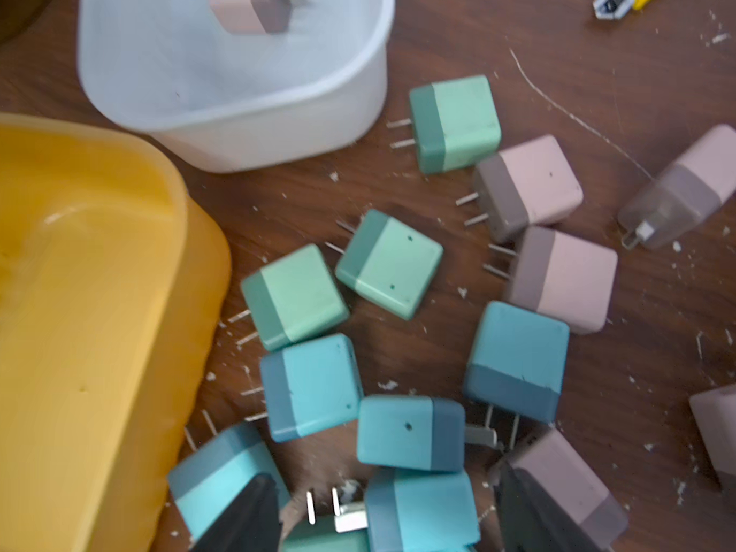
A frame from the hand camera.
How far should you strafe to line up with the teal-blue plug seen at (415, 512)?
Right 1.7 centimetres
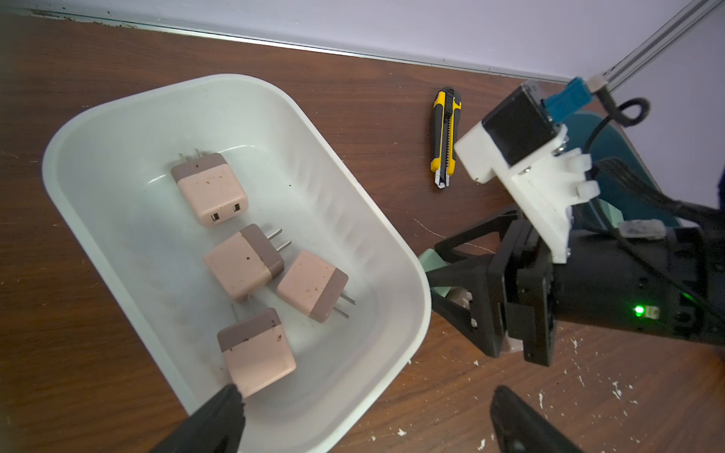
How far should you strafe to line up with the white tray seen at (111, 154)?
Left 17.5 centimetres
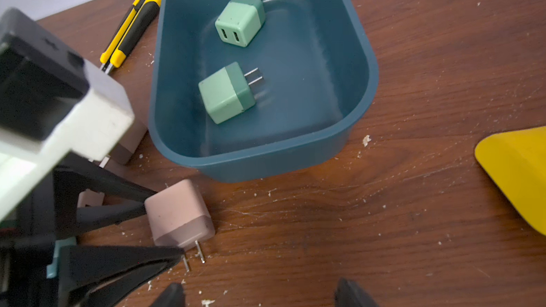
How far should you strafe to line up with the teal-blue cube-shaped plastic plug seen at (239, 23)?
Left 1.7 centimetres
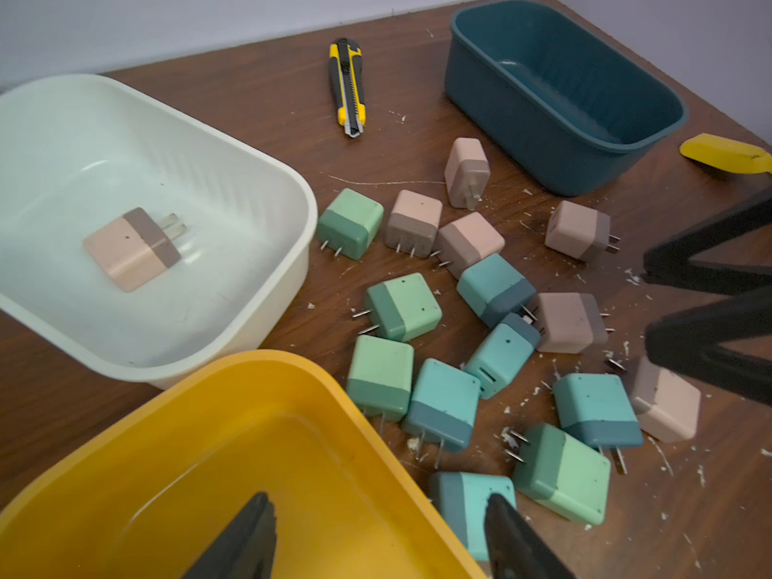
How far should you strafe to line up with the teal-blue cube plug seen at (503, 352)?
Right 8.5 centimetres
